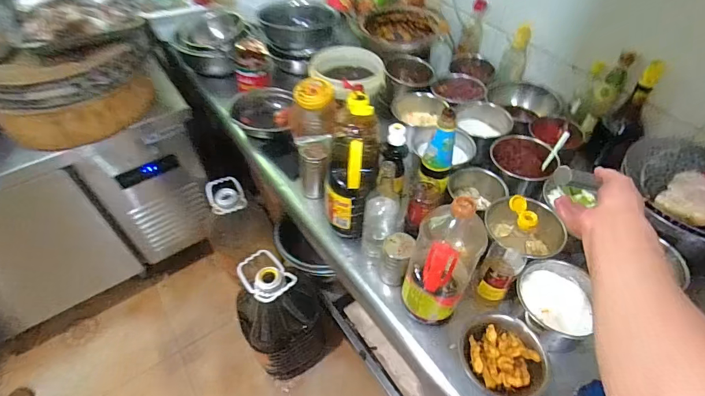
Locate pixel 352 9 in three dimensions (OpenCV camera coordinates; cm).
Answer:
(0.1, -69.1, 140.4)

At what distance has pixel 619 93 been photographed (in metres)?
0.975

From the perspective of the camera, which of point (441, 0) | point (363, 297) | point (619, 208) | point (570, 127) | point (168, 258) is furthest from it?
point (168, 258)

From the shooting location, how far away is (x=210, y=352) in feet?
4.647

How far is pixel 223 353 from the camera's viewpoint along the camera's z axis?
4.610 ft

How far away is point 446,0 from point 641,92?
69.6cm

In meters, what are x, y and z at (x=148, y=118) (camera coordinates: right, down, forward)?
(-0.599, -0.233, 1.125)

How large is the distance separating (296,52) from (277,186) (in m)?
0.525

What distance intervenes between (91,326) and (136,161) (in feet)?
2.456

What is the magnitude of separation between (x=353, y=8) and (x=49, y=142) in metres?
1.051

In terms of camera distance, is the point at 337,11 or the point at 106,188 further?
the point at 337,11

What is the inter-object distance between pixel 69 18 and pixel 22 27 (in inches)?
6.49

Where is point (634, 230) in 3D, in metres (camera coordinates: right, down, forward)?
(0.297, 0.034, 0.404)

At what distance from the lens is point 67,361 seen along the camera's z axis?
4.607 ft

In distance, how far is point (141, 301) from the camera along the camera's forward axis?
153.6 cm

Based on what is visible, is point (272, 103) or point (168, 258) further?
point (168, 258)

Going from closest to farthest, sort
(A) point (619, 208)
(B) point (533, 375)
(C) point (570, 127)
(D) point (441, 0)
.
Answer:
(A) point (619, 208) → (B) point (533, 375) → (C) point (570, 127) → (D) point (441, 0)

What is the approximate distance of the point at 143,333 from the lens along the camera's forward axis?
1.471 metres

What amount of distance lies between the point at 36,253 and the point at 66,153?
0.492 meters

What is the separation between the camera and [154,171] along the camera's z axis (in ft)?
4.130

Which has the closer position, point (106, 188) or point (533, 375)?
point (533, 375)

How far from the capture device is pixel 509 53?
1.183m

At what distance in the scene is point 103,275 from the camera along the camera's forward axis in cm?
147.7
